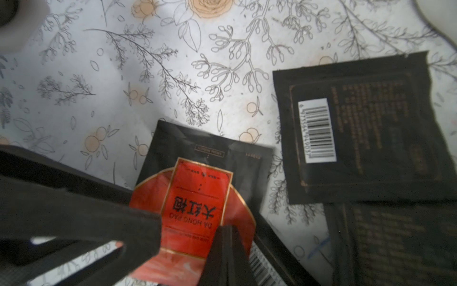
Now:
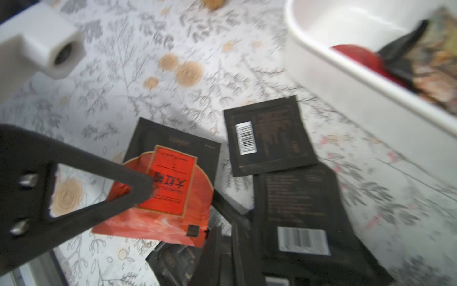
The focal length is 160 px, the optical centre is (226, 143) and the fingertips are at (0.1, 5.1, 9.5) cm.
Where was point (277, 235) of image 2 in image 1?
out of view
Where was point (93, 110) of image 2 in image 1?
[52, 52]
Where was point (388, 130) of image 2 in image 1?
out of view
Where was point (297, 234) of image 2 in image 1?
out of view
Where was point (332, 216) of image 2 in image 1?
out of view
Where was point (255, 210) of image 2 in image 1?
[333, 278]
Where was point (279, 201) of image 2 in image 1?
[387, 271]
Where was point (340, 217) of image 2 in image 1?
out of view
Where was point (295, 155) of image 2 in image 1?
[417, 177]
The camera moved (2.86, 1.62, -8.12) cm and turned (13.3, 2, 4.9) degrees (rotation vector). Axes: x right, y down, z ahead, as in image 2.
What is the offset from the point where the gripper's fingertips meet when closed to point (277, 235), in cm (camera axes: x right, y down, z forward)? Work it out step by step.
In image 1: out of view, so can't triangulate
Estimated depth ~ 13.0 cm
Right of the camera ~ 4.2 cm
Down from the camera ~ 7.0 cm
Offset = (right, down, depth) - fingertips = (4.2, 7.0, 13.0) - (0.1, 5.1, 9.5) = (4.1, 1.9, 3.5) cm
Between the fingers? no
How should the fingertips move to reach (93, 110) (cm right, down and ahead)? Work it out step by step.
In image 1: (52, 52)
Lens distortion: small
Without the rotation = (52, 52) rotated by (-13.3, -2, -4.9) degrees = (50, 108)
Parallax in x = 50 - 93 = -43 px
Pixels from centre = 50 - 226 = -176 px
Depth = (focal length * move right - pixels from centre * move ahead) / parallax = (160 * 2.86 - (-176) * (-8.12)) / (-43) = (457.6 - 1429.12) / (-43) = -971.52 / (-43) = 22.6 cm
Right of the camera ~ -18.8 cm
Down from the camera ~ -4.3 cm
Offset = (right, down, depth) - fingertips = (-18.8, -4.3, 22.6) - (0.1, 5.1, 9.5) = (-18.9, -9.4, 13.1) cm
Between the fingers? no
